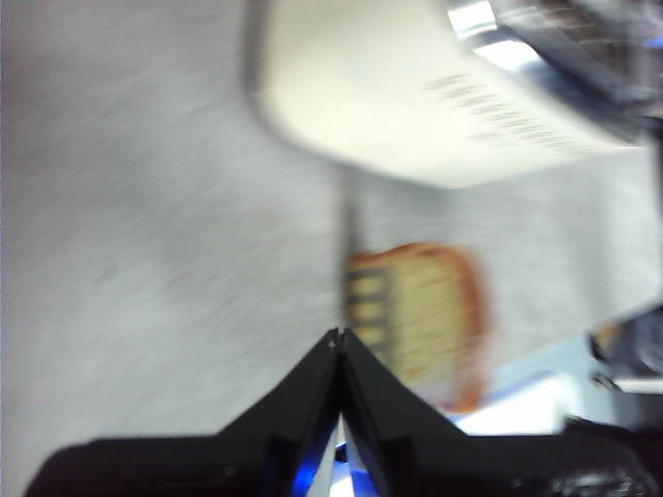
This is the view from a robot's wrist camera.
Lining my fingers up with the bread slice takes a sideways move of 65 millimeters right.
I need to move sideways to line up with the toaster, and the move is 42 millimeters right.
In the wrist view, the vertical jog that puts the tool tip in line with the toaster is 61 millimeters up.
The approach depth from the fingertips to the bread slice is about 152 millimeters.
